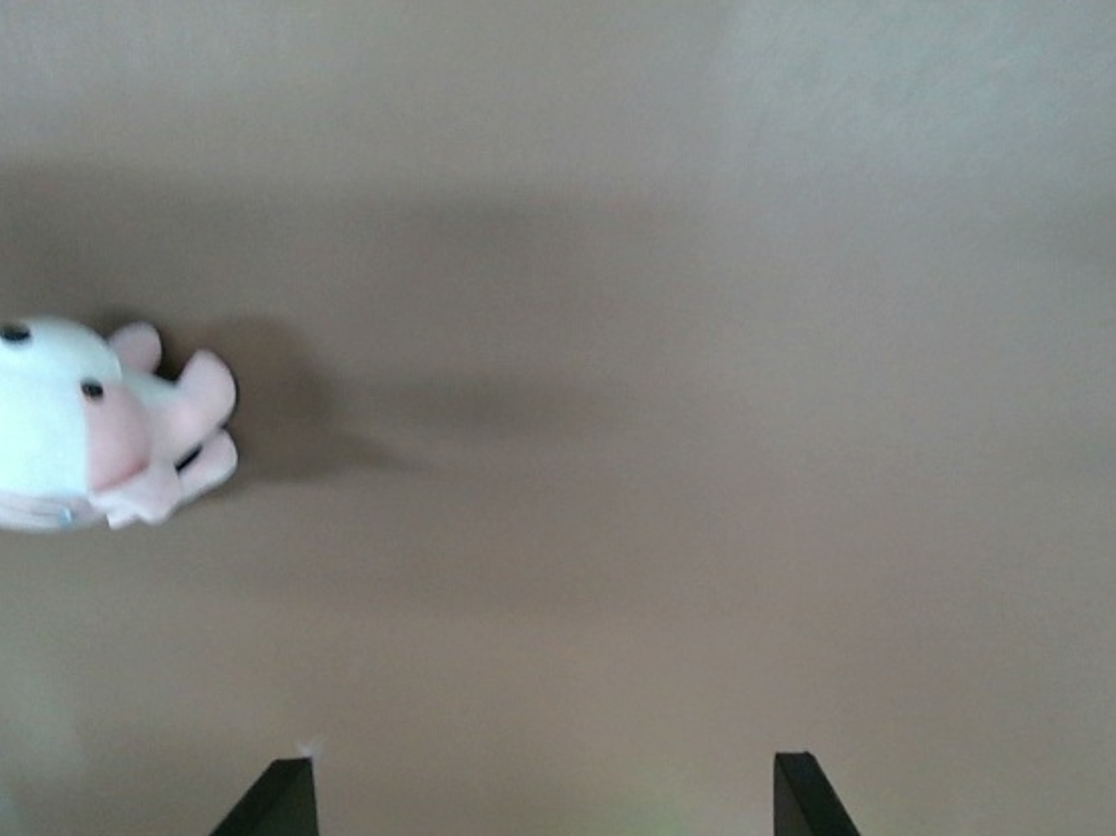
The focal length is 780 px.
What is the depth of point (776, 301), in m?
0.472
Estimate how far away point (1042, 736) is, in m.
0.578
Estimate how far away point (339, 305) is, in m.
0.503
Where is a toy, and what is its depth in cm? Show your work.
Position in the image: (65, 432)
Edge pixels: (92, 333), (92, 522)
Apparent size = 522 - 333 = 189 px
True size: about 10.4 cm
Distance from the camera = focal length * true size / apparent size = 780 * 10.4 / 189 = 42.9 cm
